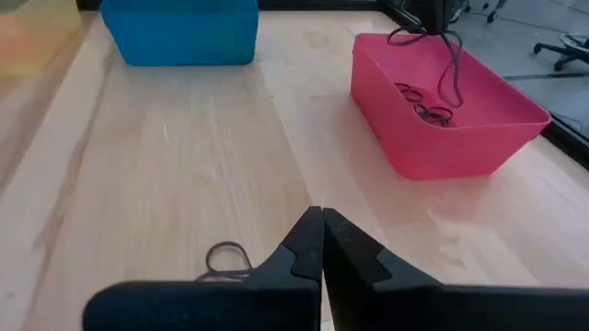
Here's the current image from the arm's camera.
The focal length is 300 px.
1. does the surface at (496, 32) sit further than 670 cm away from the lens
no
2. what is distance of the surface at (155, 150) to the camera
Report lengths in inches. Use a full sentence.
The distance between the lens and the surface at (155, 150) is 11.0 in.
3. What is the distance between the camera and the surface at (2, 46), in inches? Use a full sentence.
The estimated depth of the surface at (2, 46) from the camera is 12.6 in.
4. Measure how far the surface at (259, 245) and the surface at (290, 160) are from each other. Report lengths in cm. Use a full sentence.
A straight line from the surface at (259, 245) to the surface at (290, 160) would be 9.5 cm long.
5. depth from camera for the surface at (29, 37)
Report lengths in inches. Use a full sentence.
The surface at (29, 37) lies at roughly 13.1 in from the camera.
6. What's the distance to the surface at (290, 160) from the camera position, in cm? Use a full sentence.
In camera coordinates, the surface at (290, 160) has a depth of 28.6 cm.
